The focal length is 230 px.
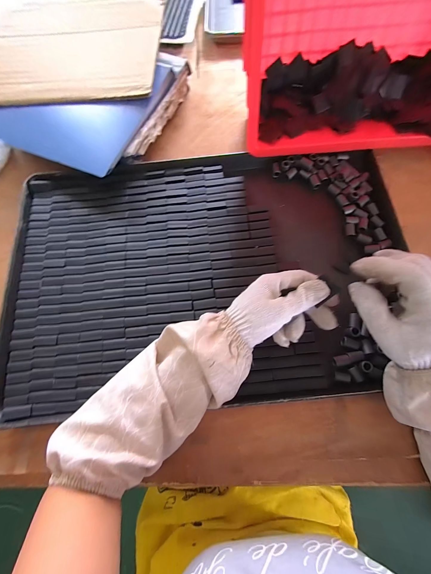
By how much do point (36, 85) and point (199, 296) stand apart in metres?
0.461

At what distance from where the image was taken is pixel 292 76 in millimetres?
407

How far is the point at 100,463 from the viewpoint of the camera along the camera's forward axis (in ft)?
0.674

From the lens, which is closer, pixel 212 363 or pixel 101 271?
pixel 212 363

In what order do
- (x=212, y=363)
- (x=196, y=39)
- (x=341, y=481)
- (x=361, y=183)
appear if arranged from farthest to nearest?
1. (x=196, y=39)
2. (x=361, y=183)
3. (x=341, y=481)
4. (x=212, y=363)

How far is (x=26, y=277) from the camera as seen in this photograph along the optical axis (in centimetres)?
36.6

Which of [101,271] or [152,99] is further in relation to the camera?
[152,99]

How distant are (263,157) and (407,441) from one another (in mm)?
459

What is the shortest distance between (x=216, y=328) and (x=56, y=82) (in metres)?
0.507

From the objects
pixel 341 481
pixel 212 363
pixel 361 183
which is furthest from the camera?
pixel 361 183

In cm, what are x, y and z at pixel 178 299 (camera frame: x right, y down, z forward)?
(-5.2, 2.1, 33.3)

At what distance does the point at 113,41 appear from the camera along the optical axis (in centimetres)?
42.4

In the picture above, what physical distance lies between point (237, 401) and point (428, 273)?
24.5 cm

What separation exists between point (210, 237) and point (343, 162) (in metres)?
0.266

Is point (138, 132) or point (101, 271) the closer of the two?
point (101, 271)

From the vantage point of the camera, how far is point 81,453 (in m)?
0.215

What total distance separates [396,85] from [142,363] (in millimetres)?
587

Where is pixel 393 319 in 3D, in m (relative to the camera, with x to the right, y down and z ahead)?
(0.177, 0.034, 0.215)

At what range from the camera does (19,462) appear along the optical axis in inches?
11.56

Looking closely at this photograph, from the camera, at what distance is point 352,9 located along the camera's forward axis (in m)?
0.357

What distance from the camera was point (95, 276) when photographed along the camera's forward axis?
1.179 feet

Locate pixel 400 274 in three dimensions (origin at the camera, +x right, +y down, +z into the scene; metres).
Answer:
(0.168, -0.009, 0.199)

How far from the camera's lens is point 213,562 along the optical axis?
195 mm
